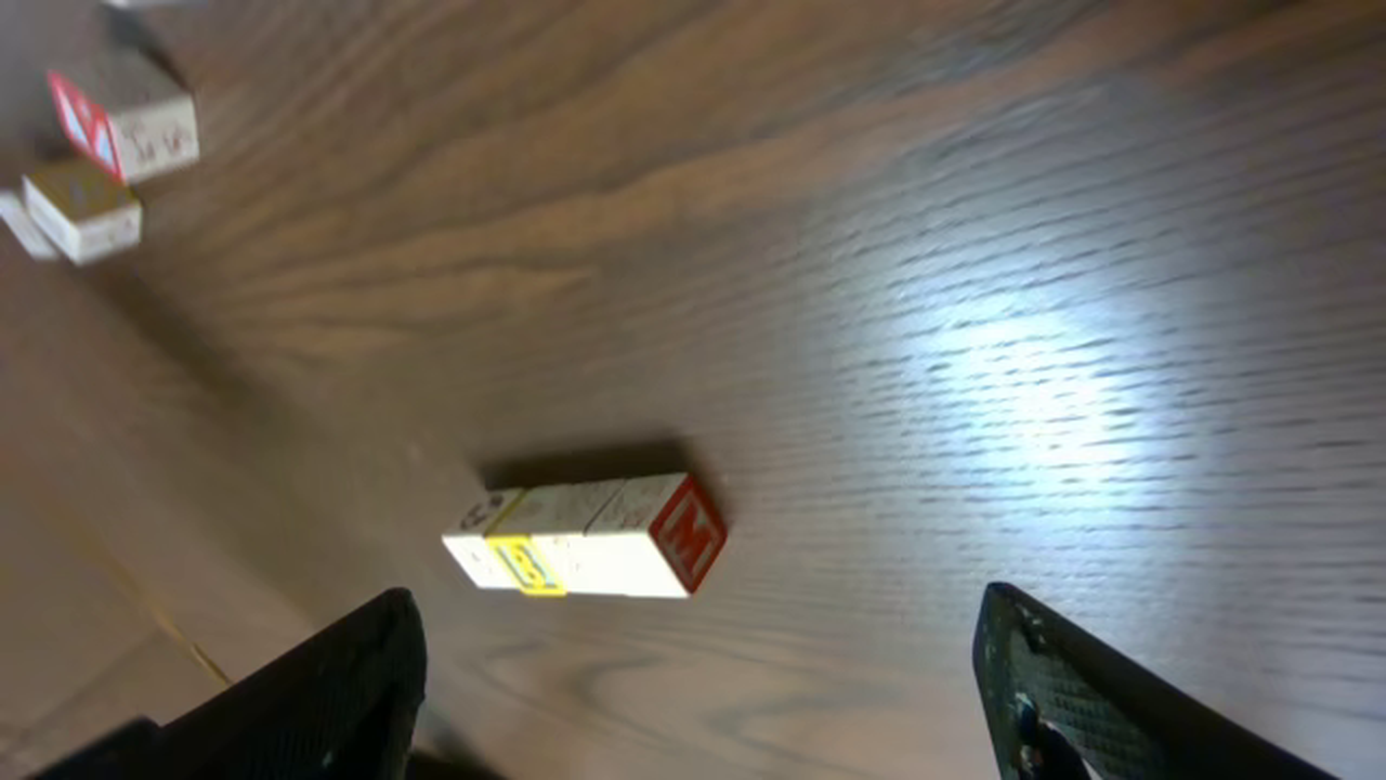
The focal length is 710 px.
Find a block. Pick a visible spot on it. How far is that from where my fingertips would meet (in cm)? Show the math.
Where the fingertips would meet: pixel (685, 645), depth ~ 9.5 cm
Block: pixel (126, 115), depth ~ 24.4 cm
Ahead = object depth - fingertip depth = 24.4 - 9.5 = 14.9 cm
Right of the fingertips ~ -19.6 cm
Down from the fingertips ~ -13.0 cm
Total distance = sqrt(ahead**2 + right**2 + down**2) = sqrt(14.9**2 + (-19.6)**2 + (-13.0)**2) = 27.8 cm
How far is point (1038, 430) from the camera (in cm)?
16.6
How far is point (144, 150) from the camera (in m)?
0.254
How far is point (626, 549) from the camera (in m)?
0.228
